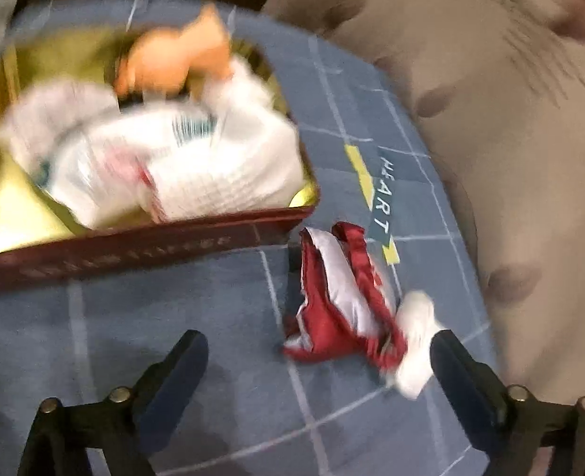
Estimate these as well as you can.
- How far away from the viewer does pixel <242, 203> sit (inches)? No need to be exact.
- 6 in
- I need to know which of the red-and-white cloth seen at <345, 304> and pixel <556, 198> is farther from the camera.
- pixel <556, 198>
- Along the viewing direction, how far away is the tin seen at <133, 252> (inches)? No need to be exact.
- 5 in
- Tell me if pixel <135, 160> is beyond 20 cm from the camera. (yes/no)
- no
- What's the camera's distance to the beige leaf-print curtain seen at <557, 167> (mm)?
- 217 mm
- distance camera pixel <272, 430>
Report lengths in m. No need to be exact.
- 0.15 m
